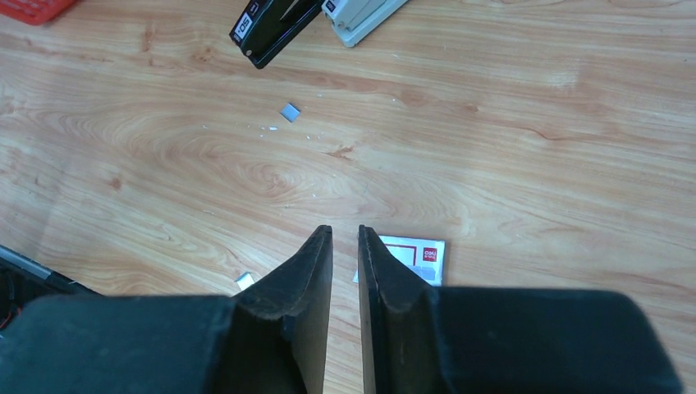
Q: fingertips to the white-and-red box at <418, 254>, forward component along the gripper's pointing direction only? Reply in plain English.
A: Estimated 0.053 m.
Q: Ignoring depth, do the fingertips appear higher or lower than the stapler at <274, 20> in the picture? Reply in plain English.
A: In the picture, the fingertips appear lower than the stapler at <274, 20>.
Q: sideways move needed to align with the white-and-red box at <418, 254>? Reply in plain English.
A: 0.061 m to the right.
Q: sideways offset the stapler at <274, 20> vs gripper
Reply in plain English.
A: My estimate is 0.058 m to the left.
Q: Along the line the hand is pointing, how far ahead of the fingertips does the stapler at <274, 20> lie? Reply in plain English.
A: About 0.241 m, forward only.
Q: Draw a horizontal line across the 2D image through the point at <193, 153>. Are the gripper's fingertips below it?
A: Yes.
